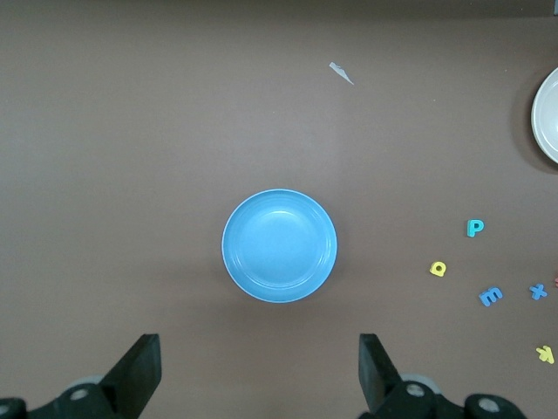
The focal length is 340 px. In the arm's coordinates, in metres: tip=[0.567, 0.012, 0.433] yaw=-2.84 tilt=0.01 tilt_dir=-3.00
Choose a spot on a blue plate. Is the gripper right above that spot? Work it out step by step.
Blue plate: at (280, 239)
Spot straight below the gripper: (273, 226)
Offset right in the image ≈ 0.011 m
Offset up in the image ≈ -0.023 m
Image right, in the arm's axes = (cos(yaw), sin(yaw)) = (cos(-2.84), sin(-2.84)) = (-0.955, -0.297)
Image up, in the arm's axes = (-sin(yaw), cos(yaw)) = (0.297, -0.955)
Move = offset right × image right + offset up × image up = 0.011 × (-0.955, -0.297) + (-0.023) × (0.297, -0.955) = (-0.017, 0.019) m
Goal = tip + move = (0.567, 0.012) + (-0.017, 0.019) = (0.550, 0.031) m
Length of the move = √((-0.017)² + 0.019²) = 0.025 m
Lined up (within 0.02 m)? 0.025 ≥ 0.02, so no
